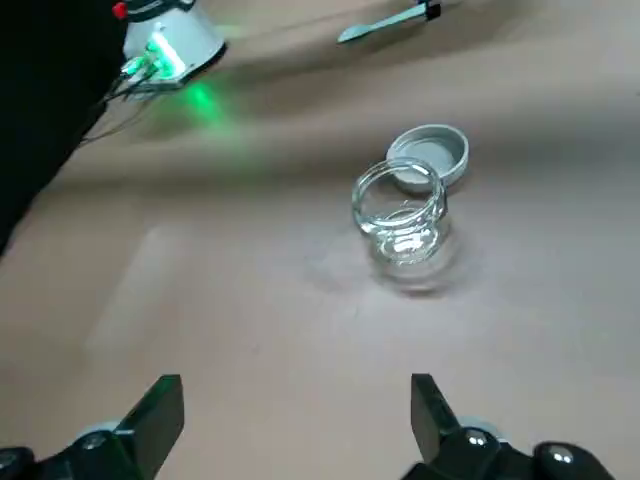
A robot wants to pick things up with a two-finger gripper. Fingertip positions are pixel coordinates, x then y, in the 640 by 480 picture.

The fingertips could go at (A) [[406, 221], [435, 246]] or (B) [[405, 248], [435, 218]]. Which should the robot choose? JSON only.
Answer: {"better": "A", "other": "finger_hits_object"}

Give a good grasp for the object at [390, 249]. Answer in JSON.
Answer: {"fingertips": [[418, 202], [453, 191]]}

